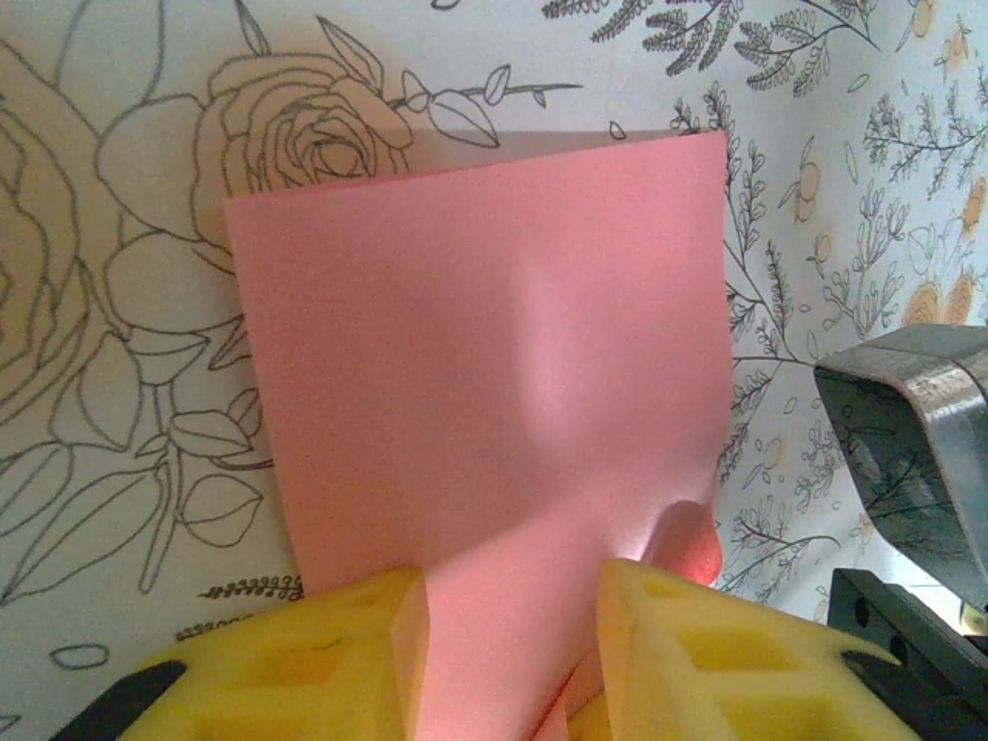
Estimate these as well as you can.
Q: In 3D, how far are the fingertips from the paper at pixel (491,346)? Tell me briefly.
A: The paper at pixel (491,346) sits 1.5 inches from the gripper's fingertips.
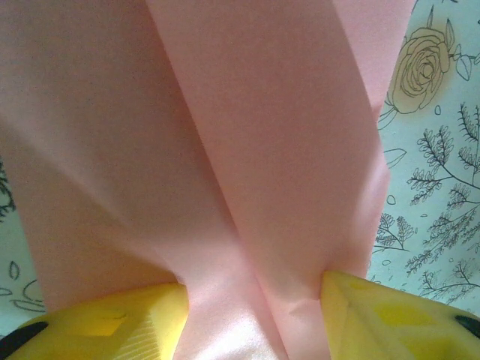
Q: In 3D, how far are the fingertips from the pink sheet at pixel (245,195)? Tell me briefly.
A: The pink sheet at pixel (245,195) sits 1.3 inches from the gripper's fingertips.
